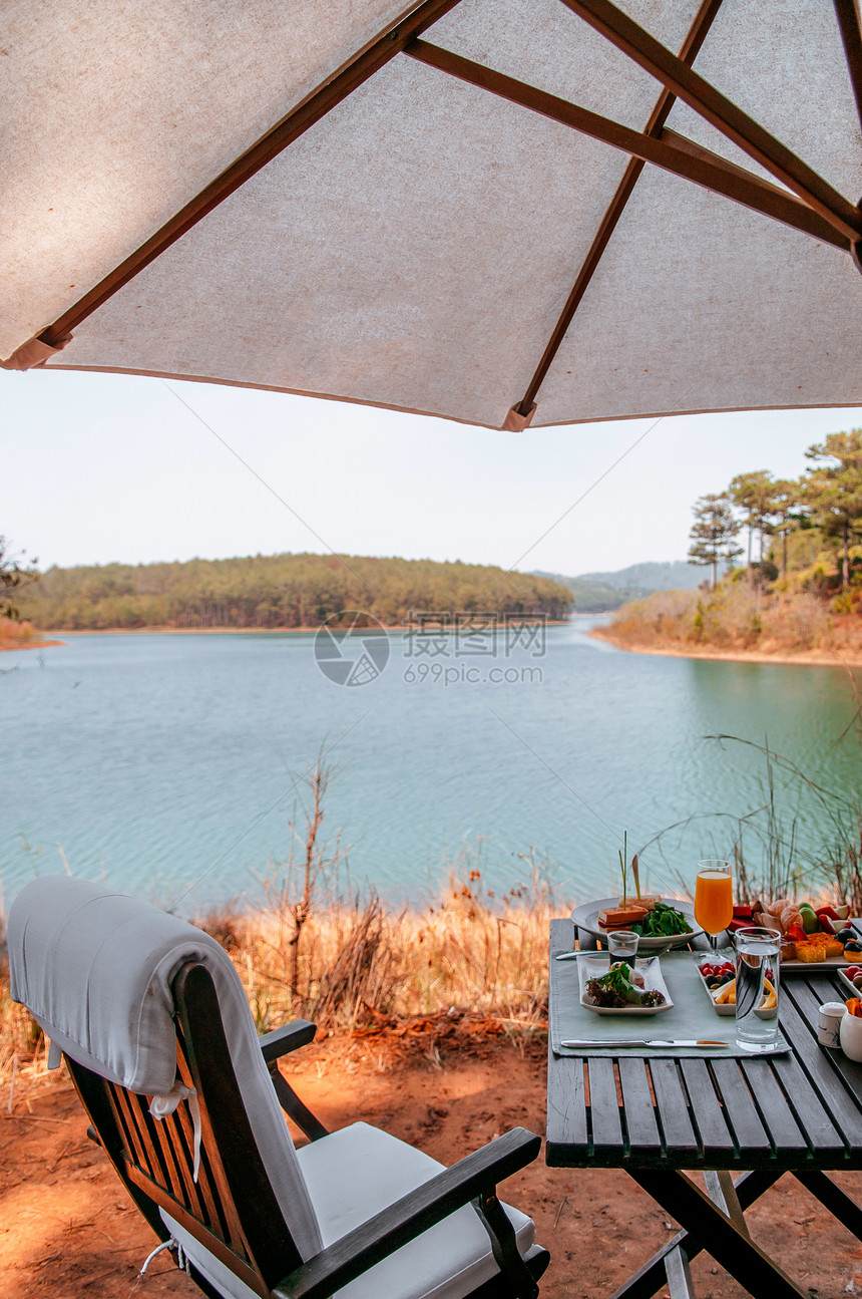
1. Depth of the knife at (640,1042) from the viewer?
Approx. 1.23 m.
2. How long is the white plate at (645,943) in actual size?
Approx. 0.23 m.
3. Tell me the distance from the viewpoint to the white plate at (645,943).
Approx. 1.54 m.
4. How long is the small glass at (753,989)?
Approx. 0.16 m.
